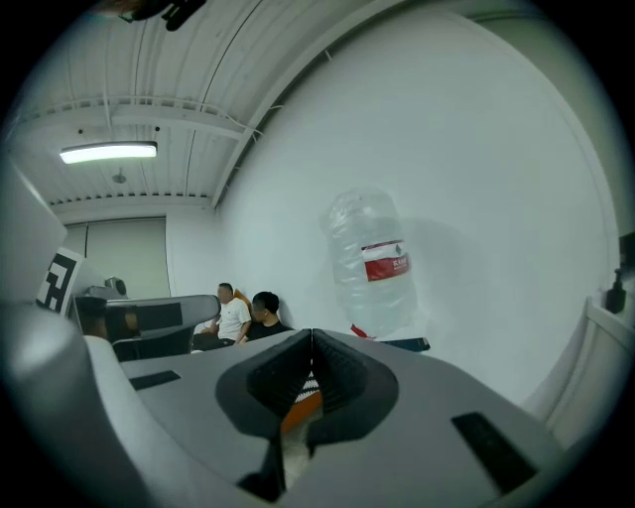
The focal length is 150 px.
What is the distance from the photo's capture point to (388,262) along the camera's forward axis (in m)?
0.39

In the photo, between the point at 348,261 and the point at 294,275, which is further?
the point at 294,275

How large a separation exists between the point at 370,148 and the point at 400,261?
1.928 feet

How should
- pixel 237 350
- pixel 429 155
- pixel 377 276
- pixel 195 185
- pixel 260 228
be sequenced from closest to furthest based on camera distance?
pixel 237 350 → pixel 377 276 → pixel 429 155 → pixel 260 228 → pixel 195 185

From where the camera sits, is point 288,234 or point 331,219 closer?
point 331,219

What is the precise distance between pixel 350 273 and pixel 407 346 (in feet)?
0.88

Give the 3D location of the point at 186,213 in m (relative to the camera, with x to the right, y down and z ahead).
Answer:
(-2.526, -0.815, 2.331)

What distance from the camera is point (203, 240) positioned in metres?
2.52

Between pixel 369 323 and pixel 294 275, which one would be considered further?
pixel 294 275

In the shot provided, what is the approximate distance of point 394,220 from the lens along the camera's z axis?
42.7 centimetres

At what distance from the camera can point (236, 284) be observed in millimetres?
2143

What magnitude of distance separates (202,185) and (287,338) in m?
3.19

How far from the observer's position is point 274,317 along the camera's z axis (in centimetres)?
113.8

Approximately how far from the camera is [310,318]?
1026 mm

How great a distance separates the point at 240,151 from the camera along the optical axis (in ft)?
4.97

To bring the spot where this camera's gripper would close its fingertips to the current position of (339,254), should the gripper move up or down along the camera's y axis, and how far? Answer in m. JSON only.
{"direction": "up", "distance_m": 0.056}

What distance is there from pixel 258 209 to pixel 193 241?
196.7 cm

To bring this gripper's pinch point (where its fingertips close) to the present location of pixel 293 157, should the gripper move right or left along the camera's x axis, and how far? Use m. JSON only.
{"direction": "left", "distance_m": 0.166}

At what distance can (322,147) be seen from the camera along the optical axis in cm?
82.3

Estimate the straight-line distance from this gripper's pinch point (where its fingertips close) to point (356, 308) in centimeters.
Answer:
37.9

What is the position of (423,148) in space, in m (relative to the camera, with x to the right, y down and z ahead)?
(0.439, -0.439, 0.458)

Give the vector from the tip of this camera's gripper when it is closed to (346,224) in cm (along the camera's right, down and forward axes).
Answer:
(10.1, -14.6, 33.7)

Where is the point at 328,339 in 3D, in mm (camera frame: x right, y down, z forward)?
(9, 56, 91)

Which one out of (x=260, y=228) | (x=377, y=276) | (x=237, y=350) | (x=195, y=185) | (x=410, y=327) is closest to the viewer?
(x=237, y=350)

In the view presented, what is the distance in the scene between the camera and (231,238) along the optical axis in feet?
6.98

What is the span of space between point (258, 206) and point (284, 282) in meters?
0.83

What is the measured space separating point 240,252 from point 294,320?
124.2 cm
